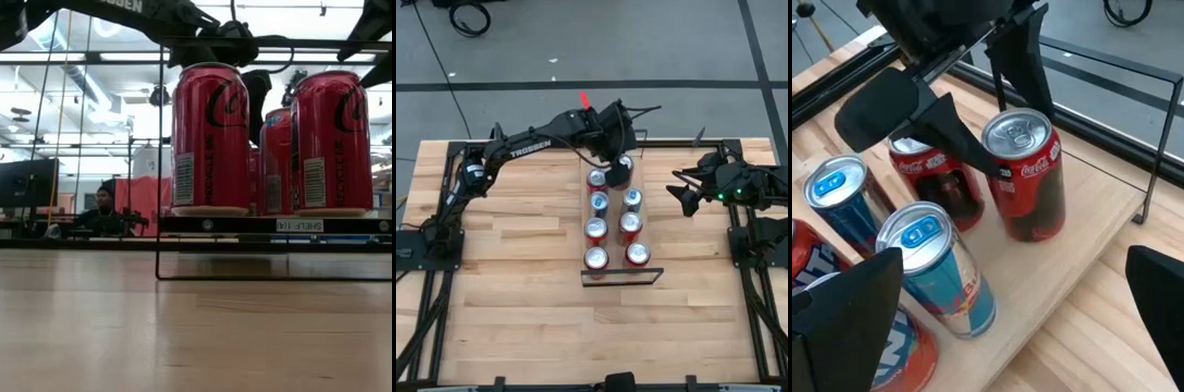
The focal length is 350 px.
the red can at x=1023, y=173 camera depth: 26.8 cm
the spot at pixel x=963, y=110 observed depth: 57.6 cm
the spot at pixel x=983, y=155 depth estimate: 25.1 cm
the spot at pixel x=887, y=352 distance from lens: 22.8 cm
sensor-to-spot at pixel x=840, y=88 distance: 67.8 cm
Euclidean distance the red can at x=1023, y=173 to the spot at pixel x=963, y=110: 33.9 cm
the spot at pixel x=1136, y=104 / the spot at pixel x=840, y=88 distance: 142.6 cm
sensor-to-spot at pixel x=1136, y=104 distance: 168.1 cm
